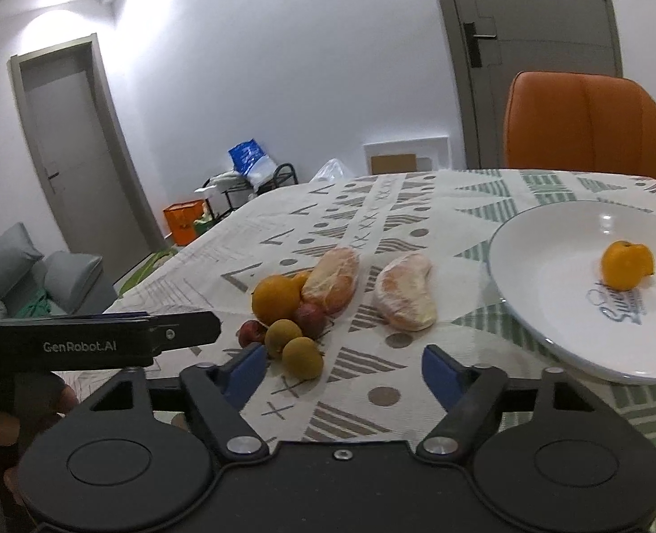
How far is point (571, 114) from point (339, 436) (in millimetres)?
752

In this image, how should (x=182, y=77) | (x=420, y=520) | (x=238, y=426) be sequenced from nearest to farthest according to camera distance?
(x=420, y=520) < (x=238, y=426) < (x=182, y=77)

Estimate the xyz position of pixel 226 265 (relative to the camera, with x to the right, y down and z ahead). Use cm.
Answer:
(-11.5, -0.2, 36.8)

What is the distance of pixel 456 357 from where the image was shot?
0.616 feet

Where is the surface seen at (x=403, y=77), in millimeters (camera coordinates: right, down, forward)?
(362, -931, 1427)

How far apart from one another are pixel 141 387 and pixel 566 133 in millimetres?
782

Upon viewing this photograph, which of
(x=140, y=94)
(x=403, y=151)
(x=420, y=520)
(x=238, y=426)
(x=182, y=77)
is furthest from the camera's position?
(x=140, y=94)

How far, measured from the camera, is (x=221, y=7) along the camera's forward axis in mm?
1497

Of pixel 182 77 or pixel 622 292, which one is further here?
pixel 182 77

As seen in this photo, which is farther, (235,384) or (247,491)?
(235,384)

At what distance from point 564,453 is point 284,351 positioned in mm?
180

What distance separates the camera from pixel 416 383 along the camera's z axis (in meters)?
0.181

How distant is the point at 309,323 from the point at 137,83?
276.0 cm

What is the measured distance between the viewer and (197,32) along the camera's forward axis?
1.643 meters

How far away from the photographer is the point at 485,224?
12.02 inches

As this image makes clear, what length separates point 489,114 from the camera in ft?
4.421

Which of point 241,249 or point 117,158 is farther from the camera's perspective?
point 117,158

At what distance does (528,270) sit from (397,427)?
152 mm

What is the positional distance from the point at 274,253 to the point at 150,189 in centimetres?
262.1

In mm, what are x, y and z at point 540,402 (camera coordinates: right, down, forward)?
(51, 33, 64)

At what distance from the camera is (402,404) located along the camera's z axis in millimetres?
172

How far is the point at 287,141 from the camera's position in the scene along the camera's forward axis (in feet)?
6.155

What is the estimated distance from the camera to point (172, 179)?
240.9 cm
